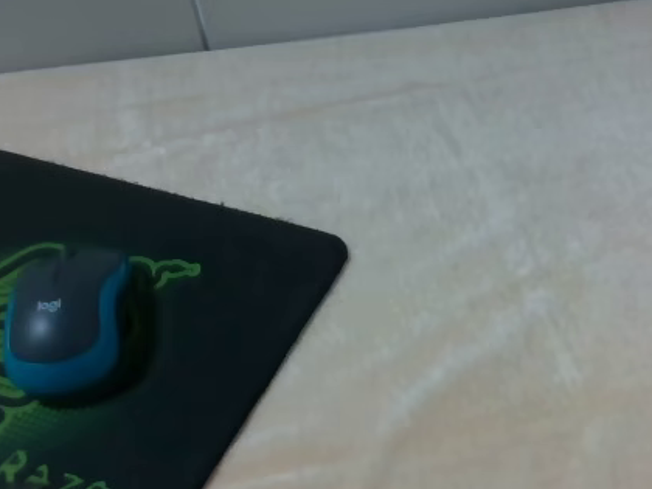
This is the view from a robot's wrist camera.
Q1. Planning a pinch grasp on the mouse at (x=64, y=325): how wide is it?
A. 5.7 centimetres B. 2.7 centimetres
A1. A

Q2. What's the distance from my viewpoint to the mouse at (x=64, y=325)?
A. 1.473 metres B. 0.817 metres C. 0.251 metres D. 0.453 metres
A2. D

